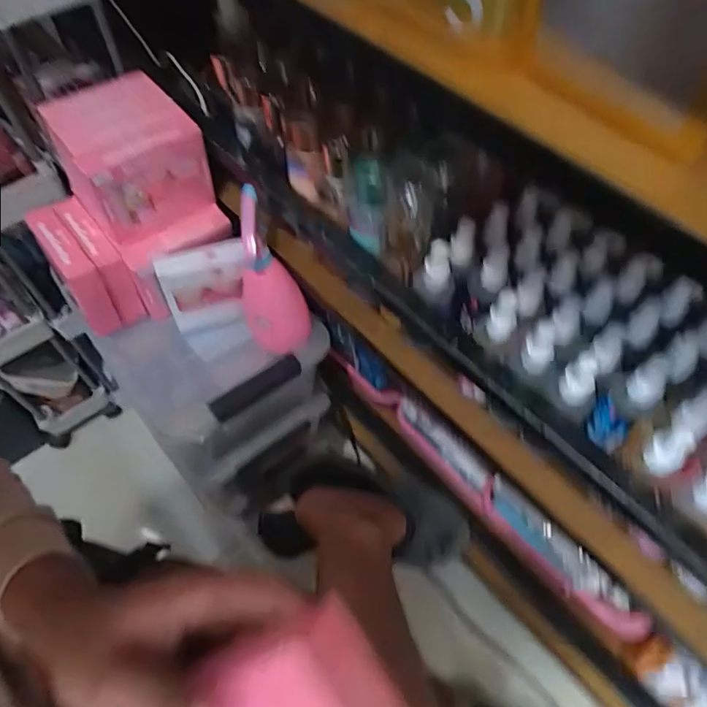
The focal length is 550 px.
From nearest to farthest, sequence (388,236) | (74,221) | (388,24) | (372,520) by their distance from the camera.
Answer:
(388,24) < (388,236) < (372,520) < (74,221)

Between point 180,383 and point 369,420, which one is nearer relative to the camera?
point 180,383

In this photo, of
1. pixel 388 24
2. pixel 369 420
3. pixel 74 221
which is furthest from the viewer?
pixel 369 420

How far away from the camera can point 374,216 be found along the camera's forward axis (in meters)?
0.555

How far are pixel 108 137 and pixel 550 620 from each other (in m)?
0.841

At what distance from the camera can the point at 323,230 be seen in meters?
0.594

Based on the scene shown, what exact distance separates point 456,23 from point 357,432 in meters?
0.688

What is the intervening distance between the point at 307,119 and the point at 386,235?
0.146 m

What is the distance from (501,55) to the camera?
316 mm

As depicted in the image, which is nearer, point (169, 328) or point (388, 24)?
point (388, 24)

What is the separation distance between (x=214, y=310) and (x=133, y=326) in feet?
0.420

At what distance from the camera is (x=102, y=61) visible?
81.7 cm

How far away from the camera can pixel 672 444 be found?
1.360ft

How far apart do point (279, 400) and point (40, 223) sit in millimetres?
394

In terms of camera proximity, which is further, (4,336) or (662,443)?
(4,336)

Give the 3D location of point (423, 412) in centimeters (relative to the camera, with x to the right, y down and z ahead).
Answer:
(10.7, 8.9, 83.4)

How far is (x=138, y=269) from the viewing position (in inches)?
28.11

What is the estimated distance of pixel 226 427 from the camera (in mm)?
753

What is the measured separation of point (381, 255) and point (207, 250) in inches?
10.56

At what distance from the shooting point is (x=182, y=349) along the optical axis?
78.4cm

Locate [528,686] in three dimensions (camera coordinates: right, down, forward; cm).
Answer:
(29.4, 56.0, 92.2)

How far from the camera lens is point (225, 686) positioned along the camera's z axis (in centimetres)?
21.3

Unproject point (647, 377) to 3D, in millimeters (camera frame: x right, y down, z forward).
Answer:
(238, 20, 444)
